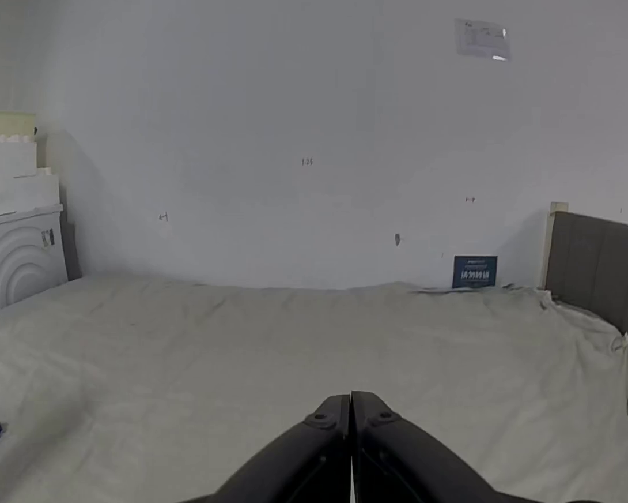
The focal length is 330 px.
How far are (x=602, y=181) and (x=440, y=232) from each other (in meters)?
0.763

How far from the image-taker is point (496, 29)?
3.060 ft

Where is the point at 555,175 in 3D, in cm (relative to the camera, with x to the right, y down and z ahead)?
(91.8, -30.0, 100.8)

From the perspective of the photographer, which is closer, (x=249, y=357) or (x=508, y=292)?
(x=249, y=357)

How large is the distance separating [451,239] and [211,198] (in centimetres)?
94.3

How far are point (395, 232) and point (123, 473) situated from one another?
1073mm

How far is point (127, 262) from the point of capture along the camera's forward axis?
1.408m

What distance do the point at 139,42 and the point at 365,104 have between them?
1.099 m

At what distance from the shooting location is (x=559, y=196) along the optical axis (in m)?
1.021

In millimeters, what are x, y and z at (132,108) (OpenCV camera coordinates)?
(-834, -635, 1261)

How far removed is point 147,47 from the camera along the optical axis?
1193 mm

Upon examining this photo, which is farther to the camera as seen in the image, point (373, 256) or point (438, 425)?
point (373, 256)

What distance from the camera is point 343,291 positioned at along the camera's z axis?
1.155 meters

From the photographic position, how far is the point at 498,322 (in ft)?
2.514

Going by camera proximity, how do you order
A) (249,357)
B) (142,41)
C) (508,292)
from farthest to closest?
(142,41) → (508,292) → (249,357)

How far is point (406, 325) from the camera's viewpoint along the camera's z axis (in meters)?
0.819

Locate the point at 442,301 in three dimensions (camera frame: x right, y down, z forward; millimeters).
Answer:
(404, 160, 970)

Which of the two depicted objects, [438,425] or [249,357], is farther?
[249,357]

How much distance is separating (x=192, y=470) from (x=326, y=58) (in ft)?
4.122

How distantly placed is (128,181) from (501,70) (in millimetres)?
1614

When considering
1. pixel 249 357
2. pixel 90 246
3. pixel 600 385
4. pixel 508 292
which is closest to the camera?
pixel 600 385

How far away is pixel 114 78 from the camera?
49.24 inches

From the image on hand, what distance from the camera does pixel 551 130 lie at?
0.977 metres
